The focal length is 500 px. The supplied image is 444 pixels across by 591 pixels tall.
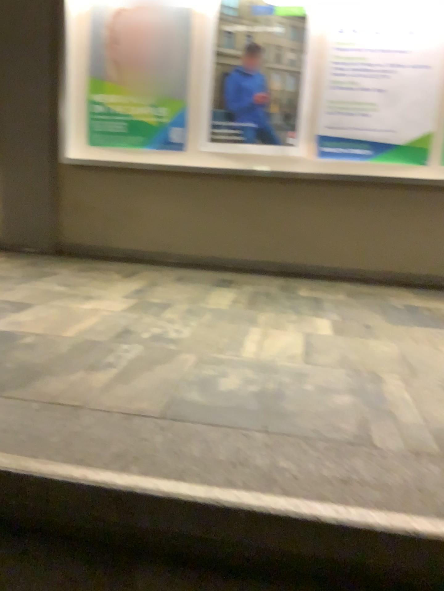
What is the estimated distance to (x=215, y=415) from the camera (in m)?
1.41

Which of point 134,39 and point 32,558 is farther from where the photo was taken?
point 134,39

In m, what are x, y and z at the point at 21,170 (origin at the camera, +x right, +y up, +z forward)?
(-1.66, 0.98, 4.12)

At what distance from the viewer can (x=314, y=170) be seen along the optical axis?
3.72 metres

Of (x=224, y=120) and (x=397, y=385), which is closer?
(x=397, y=385)

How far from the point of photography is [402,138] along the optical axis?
12.0ft

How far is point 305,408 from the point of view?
59.1 inches

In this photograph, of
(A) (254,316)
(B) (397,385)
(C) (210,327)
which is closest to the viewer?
(B) (397,385)

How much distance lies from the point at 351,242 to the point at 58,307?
239 centimetres

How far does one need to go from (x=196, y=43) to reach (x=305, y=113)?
1005 mm

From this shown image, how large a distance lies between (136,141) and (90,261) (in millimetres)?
1061

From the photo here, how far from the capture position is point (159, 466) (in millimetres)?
1085

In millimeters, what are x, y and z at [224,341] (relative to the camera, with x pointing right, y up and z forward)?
(13, -222, 2094)

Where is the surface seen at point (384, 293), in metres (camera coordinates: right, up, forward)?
(1.12, -0.03, 3.41)

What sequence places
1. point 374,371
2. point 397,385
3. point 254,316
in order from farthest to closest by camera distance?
1. point 254,316
2. point 374,371
3. point 397,385

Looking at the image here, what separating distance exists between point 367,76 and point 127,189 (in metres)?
2.07

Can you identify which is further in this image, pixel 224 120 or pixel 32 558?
pixel 224 120

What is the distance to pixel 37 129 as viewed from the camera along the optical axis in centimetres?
412

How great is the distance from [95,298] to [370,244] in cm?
223

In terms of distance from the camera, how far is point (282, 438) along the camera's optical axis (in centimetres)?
127

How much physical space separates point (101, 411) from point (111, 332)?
764 mm

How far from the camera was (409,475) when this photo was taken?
1.14m

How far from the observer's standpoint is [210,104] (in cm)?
392
